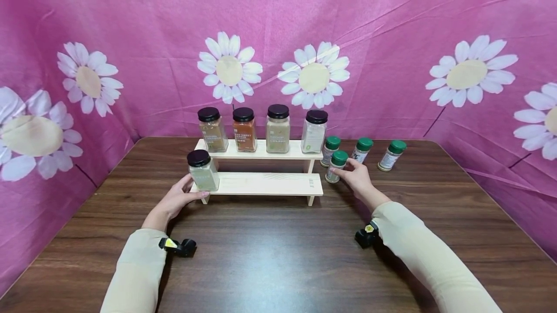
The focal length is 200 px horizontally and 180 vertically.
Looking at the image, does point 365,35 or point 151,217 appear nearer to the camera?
point 151,217

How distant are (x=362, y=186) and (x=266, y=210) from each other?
222mm

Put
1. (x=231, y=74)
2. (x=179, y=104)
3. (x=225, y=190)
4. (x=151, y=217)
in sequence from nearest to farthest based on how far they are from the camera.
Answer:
(x=151, y=217)
(x=225, y=190)
(x=231, y=74)
(x=179, y=104)

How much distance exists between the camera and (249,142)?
1.444 feet

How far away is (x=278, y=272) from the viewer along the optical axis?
1.215 feet

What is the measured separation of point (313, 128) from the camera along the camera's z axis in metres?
0.412

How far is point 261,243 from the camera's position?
41.0 cm

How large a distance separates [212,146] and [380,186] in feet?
1.445

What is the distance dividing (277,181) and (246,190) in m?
0.074

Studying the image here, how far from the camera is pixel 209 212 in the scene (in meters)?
0.467

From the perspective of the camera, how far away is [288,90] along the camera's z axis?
0.552 meters

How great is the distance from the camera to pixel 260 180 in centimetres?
47.2

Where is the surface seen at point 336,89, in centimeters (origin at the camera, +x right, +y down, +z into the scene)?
(17.0, -20.6, 54.8)

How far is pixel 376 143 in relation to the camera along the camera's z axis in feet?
1.975

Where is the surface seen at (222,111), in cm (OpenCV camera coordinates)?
(-15.4, -15.1, 59.9)

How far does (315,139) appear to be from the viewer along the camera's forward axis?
1.401ft

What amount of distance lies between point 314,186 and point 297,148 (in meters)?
0.104

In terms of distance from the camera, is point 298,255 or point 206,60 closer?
point 298,255

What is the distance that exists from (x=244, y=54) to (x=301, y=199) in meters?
0.424

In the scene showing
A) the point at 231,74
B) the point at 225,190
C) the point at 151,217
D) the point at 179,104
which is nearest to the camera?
the point at 151,217

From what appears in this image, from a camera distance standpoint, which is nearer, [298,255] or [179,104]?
[298,255]

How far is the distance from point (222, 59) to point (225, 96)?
0.102 meters

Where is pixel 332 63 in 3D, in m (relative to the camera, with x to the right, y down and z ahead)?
(0.149, -0.261, 0.507)
